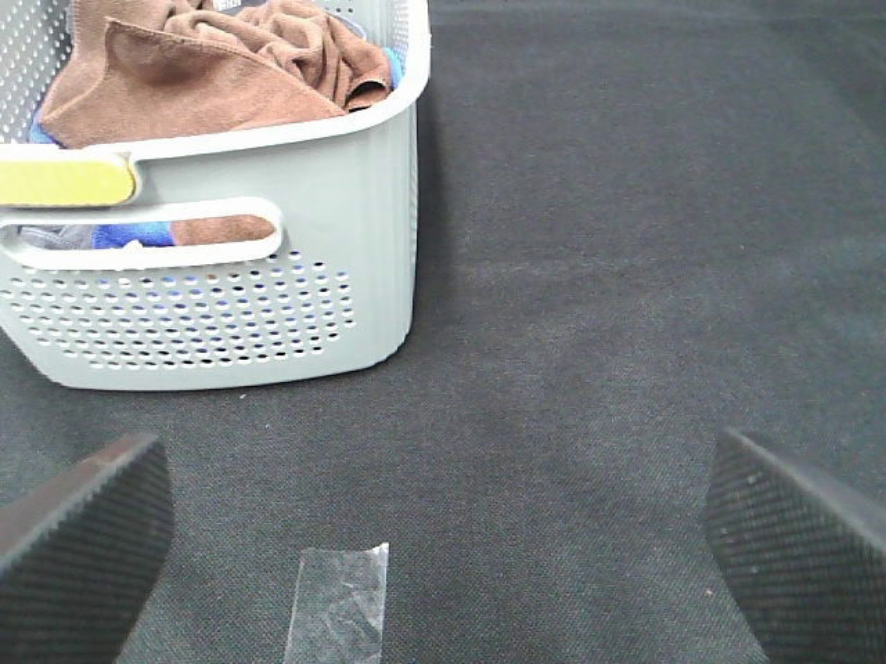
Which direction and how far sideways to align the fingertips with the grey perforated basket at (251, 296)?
Left 0.091 m
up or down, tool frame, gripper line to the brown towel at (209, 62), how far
Up 0.059 m
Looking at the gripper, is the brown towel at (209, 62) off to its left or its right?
Left
